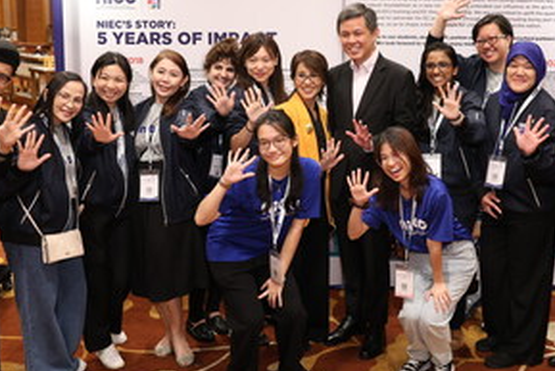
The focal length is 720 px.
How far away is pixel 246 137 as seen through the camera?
3452mm

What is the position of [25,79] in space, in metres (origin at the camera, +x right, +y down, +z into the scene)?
(-4.17, -1.79, 12.58)

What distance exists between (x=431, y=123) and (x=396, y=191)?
22.9 inches

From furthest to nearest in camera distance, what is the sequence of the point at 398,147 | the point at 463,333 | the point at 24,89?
the point at 24,89
the point at 463,333
the point at 398,147

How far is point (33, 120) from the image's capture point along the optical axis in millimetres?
3099

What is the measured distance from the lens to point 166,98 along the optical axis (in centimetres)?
348

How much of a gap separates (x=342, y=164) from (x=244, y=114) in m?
0.53

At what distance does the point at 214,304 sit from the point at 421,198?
152cm

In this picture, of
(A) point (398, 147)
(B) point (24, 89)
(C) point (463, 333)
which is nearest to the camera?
(A) point (398, 147)

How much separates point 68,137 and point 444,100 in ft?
5.54

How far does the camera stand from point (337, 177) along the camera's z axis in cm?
356

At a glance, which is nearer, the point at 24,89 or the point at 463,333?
the point at 463,333

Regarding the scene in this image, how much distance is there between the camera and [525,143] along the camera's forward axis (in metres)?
3.03

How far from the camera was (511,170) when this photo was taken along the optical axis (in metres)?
3.20

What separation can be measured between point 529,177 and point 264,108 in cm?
129

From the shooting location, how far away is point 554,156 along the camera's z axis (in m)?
3.05

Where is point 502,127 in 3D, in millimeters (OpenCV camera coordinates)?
(1039, -264, 3249)

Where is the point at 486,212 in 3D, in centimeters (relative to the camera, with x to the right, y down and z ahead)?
(99, 13, 336)

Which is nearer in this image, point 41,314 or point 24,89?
point 41,314

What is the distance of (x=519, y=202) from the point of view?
10.6ft

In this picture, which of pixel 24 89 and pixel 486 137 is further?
pixel 24 89

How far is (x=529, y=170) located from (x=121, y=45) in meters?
2.56

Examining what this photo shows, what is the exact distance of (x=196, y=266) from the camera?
3.59m
